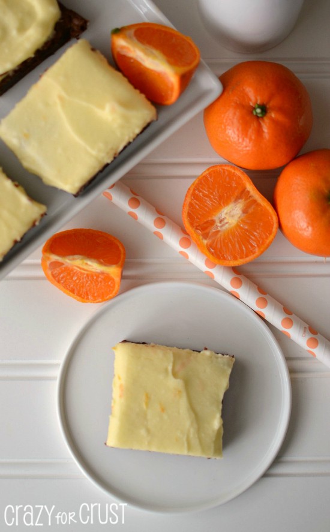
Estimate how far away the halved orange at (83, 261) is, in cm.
55.2
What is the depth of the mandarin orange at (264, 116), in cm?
52.3
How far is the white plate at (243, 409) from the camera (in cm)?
56.4
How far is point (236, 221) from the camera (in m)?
0.54
